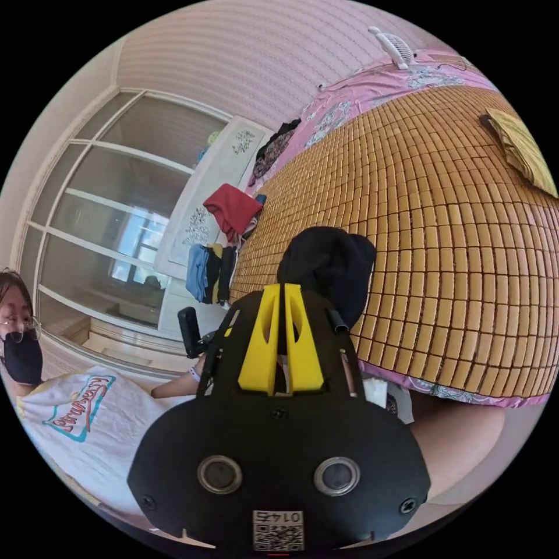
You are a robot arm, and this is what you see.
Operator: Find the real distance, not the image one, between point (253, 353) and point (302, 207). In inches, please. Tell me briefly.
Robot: Measured point to point, point (253, 353) and point (302, 207) are 19.4 in apart.
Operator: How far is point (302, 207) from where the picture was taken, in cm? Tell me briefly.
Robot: Relative to the camera, point (302, 207) sits at a depth of 47.0 cm.
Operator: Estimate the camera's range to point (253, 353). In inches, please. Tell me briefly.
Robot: In camera coordinates, point (253, 353) has a depth of 2.7 in.
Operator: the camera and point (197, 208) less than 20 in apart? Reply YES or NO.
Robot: NO
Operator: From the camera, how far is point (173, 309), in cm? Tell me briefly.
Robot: Point (173, 309) appears at a camera distance of 109.7 cm.
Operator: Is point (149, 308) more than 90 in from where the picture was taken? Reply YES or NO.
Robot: NO
